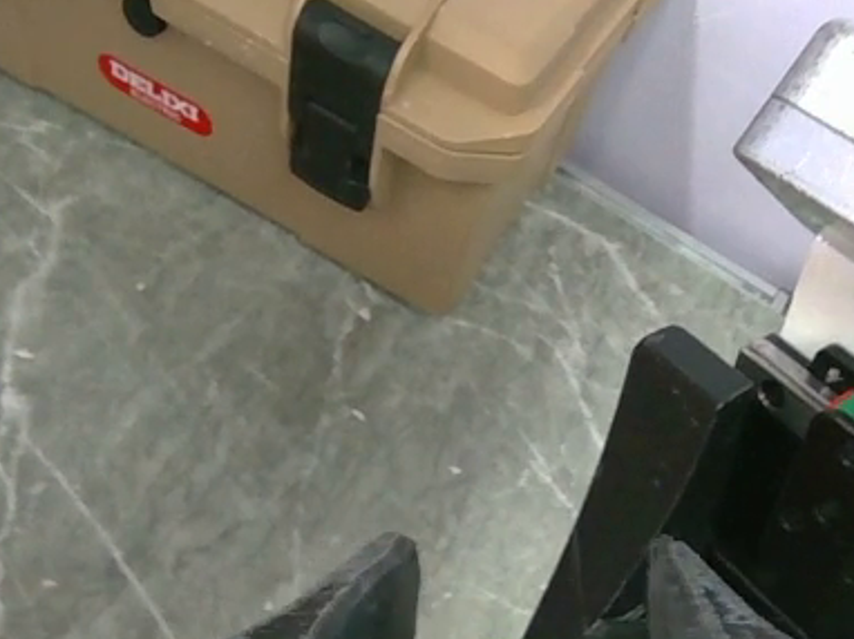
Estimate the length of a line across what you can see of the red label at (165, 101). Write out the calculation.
Real size ≈ 7.6 cm
Edge pixels: (99, 64), (210, 126)
Apparent size = √((210 - 99)² + (126 - 64)²) = 127 px
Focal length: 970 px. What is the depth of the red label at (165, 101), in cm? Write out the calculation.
Depth = focal length × real size / apparent size = 970 × 7.6 / 127 = 58.0 cm
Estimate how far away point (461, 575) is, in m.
0.549
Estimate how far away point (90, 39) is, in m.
0.548
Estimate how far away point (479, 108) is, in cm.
46.5
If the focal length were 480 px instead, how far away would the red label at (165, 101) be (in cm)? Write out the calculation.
Depth = focal length × real size / apparent size = 480 × 7.6 / 127 = 28.7 cm
